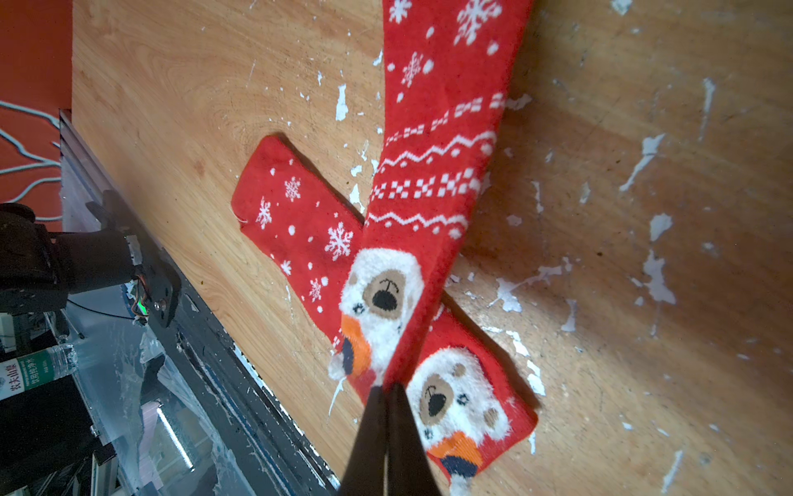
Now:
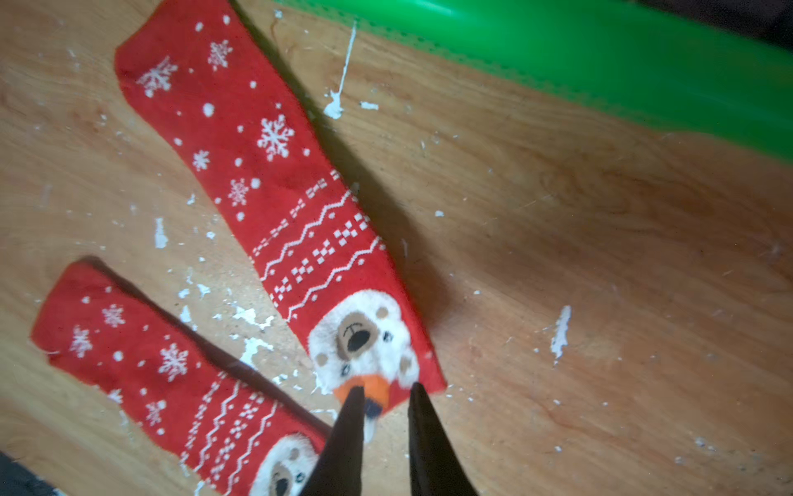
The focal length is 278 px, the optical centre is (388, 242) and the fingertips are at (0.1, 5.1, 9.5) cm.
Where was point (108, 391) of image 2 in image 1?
[280, 262]
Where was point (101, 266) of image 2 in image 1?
[286, 141]
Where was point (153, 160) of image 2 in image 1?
[344, 19]
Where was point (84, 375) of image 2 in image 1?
[263, 245]
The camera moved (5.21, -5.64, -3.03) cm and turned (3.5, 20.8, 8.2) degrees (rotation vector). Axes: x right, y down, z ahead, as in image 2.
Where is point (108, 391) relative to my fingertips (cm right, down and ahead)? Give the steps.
Match in image 1: (280, 262)
Lens distortion: small, but non-square pixels can throw off triangulation
Depth: about 19.5 cm
Right of the camera: about -19.6 cm
Down from the camera: about 9.8 cm
Offset = (right, down, depth) - fingertips = (-19.6, 9.8, 19.5) - (0.1, 5.1, 9.5) = (-19.7, 4.7, 10.0) cm
If I closed now, would that point be between the fingertips? no
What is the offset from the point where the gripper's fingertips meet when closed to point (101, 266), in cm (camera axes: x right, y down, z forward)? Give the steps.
Match in image 1: (286, 141)
Lens distortion: small, but non-square pixels can throw off triangulation
Depth: about 19.7 cm
Right of the camera = (x - centre x) * depth / focal length = (101 - 388) * 19.7 / 278 = -20.3 cm
Down from the camera = (y - centre y) * depth / focal length = (266 - 242) * 19.7 / 278 = 1.7 cm
Offset = (right, down, depth) - fingertips = (-20.3, 1.7, 19.7) - (0.1, 5.1, 9.5) = (-20.4, -3.4, 10.2) cm
If I closed now, would that point be between the fingertips? no
